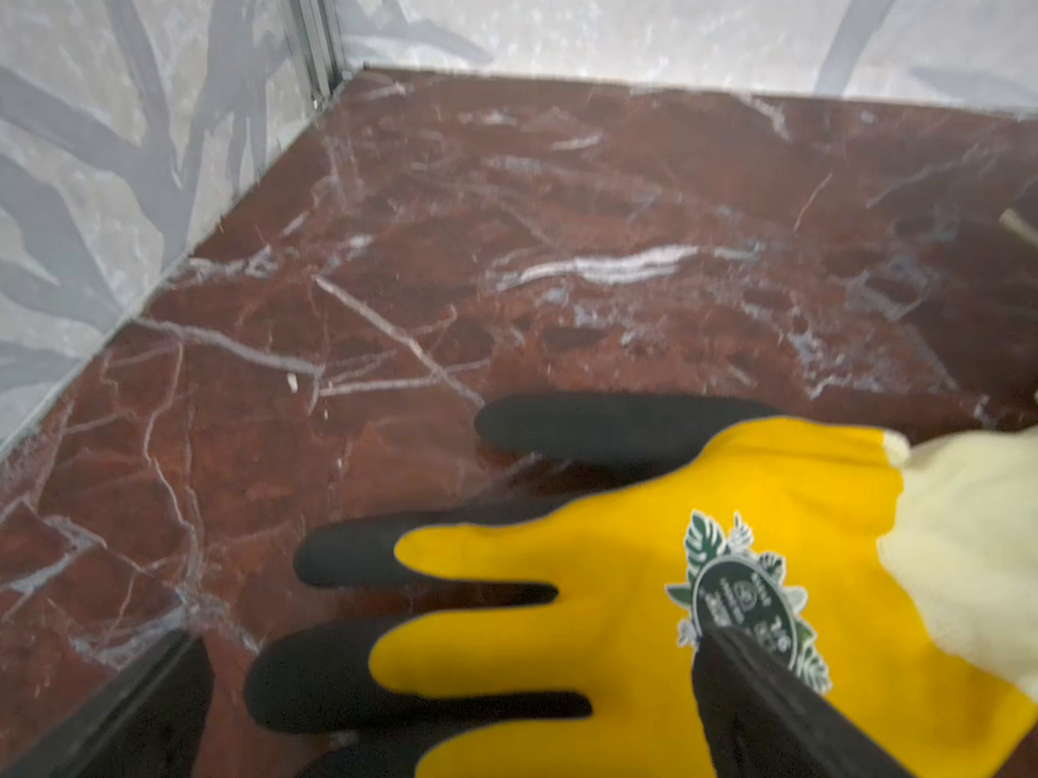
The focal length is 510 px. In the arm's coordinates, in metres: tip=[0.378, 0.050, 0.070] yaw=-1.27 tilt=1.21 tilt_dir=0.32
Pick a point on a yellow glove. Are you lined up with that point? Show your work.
Yellow glove: pixel (631, 623)
Spot straight below the gripper: (458, 693)
Gap right in the picture: about 0.043 m
Gap up in the picture: about 0.014 m
Picture right, in the arm's axes = (cos(yaw), sin(yaw)) = (cos(-1.27), sin(-1.27)) = (0.296, -0.955)
Picture up, in the arm's axes = (-sin(yaw), cos(yaw)) = (0.955, 0.296)
Move = gap right * picture right + gap up * picture up = 0.043 * (0.296, -0.955) + 0.014 * (0.955, 0.296) = (0.026, -0.037) m
New position = tip + move = (0.378, 0.050) + (0.026, -0.037) = (0.404, 0.013) m
Distance to move = sqrt(0.026^2 + (-0.037)^2) = 0.045 m
Lined up (within 0.02 m)? 0.045 >= 0.02, so no
